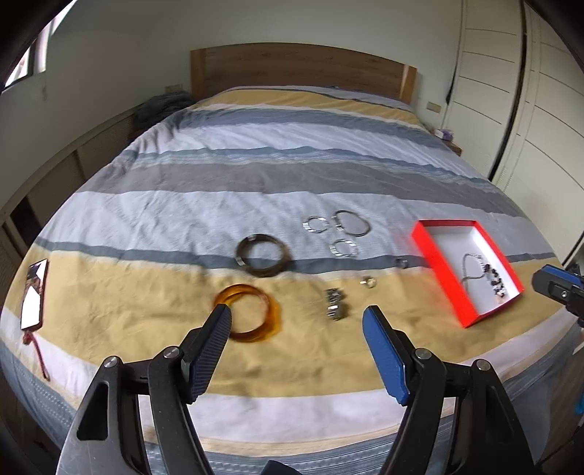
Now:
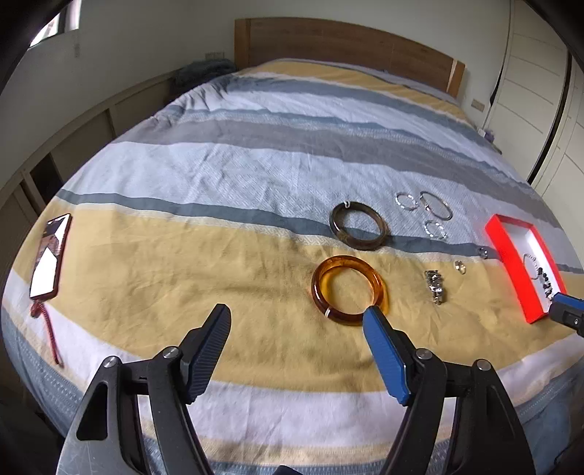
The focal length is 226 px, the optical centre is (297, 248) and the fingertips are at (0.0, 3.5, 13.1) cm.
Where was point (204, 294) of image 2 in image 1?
[138, 320]
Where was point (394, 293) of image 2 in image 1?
[284, 314]
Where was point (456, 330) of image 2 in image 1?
[351, 344]
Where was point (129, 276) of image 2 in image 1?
[90, 309]
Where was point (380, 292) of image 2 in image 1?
[271, 313]
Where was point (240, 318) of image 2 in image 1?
[159, 337]
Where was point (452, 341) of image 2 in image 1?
[346, 355]
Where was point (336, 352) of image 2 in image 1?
[225, 364]
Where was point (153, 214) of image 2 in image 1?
[105, 259]
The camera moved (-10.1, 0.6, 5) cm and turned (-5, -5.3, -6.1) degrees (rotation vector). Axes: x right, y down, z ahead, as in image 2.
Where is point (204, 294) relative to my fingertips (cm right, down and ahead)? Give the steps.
Match in image 1: (138, 320)
Lens distortion: too large to triangulate
Depth by eye: about 20.1 cm
Right of the camera: about -9.0 cm
Down from the camera: about 4.4 cm
Offset = (right, down, depth) - fingertips = (-9.0, 4.4, 20.1) - (0.0, 3.5, 13.1) = (-9.0, 0.9, 7.0) cm
Between the fingers? no
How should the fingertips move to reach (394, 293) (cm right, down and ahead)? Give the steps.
Match in image 1: (284, 314)
Lens distortion: too large to triangulate
Depth by eye: about 22.2 cm
Right of the camera: about 10.3 cm
Down from the camera: about 4.8 cm
Offset = (right, down, depth) - fingertips = (10.3, 4.8, 22.2) - (0.0, 3.5, 13.1) = (10.3, 1.3, 9.1) cm
Between the fingers? no
